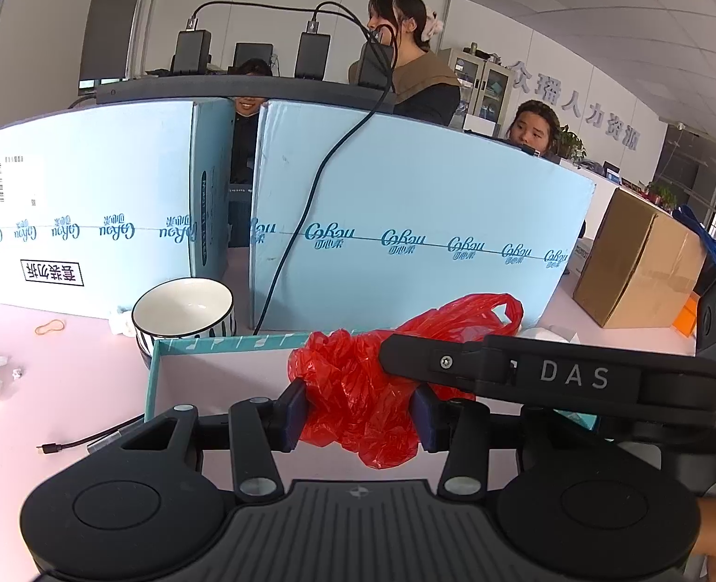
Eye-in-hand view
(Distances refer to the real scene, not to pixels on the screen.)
Length of the straight line joining the spot at (577, 75) and the spot at (536, 288)?
about 475.4 centimetres
Would you say the spot at (536, 288) sits under 30 centimetres away from the camera? Answer yes or no.
no
camera distance: the spot at (623, 200) less than the spot at (438, 434)? Answer yes or no.
no
Length of the straight line joining the spot at (623, 200) and the spot at (334, 420)?
about 71.9 centimetres
